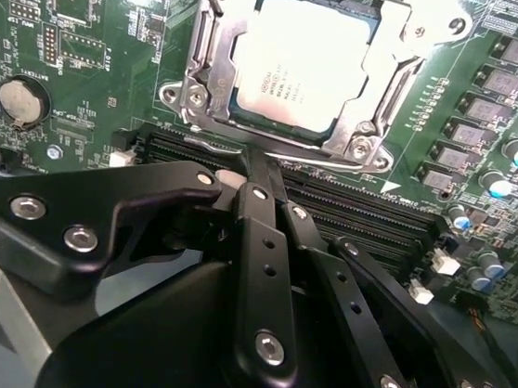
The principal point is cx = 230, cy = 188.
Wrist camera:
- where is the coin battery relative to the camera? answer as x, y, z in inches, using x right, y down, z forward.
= (-3.8, -1.5, 6.6)
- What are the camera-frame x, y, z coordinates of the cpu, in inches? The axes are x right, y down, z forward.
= (1.0, -1.8, 5.4)
